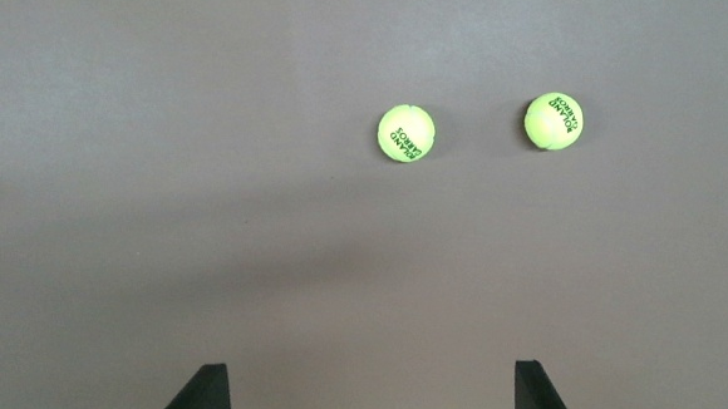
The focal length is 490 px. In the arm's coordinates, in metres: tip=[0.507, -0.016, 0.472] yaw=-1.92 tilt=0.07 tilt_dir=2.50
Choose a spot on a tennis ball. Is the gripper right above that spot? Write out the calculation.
Tennis ball: at (406, 134)
Spot straight below the gripper: (399, 174)
Error right in the picture ≈ 0.010 m
Error up in the picture ≈ 0.055 m
Picture right, in the arm's axes = (cos(yaw), sin(yaw)) = (cos(-1.92), sin(-1.92)) = (-0.342, -0.940)
Picture up, in the arm's axes = (-sin(yaw), cos(yaw)) = (0.940, -0.342)
Move = error right · picture right + error up · picture up = 0.010 · (-0.342, -0.940) + 0.055 · (0.940, -0.342) = (0.048, -0.028) m
Target = tip + move = (0.507, -0.016) + (0.048, -0.028) = (0.555, -0.044) m
Length of the move = √(0.048² + (-0.028)²) = 0.056 m
Lined up (within 0.02 m)? 0.056 ≥ 0.02, so no
